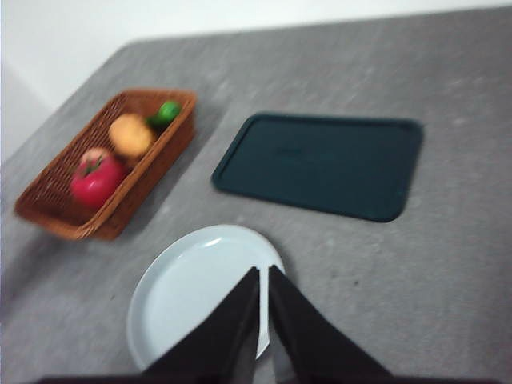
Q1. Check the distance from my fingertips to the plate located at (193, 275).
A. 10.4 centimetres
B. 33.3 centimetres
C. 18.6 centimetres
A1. B. 33.3 centimetres

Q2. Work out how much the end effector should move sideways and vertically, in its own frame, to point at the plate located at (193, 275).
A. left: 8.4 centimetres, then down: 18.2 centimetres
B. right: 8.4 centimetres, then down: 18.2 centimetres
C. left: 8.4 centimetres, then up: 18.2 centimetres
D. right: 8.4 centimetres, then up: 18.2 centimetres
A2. A. left: 8.4 centimetres, then down: 18.2 centimetres

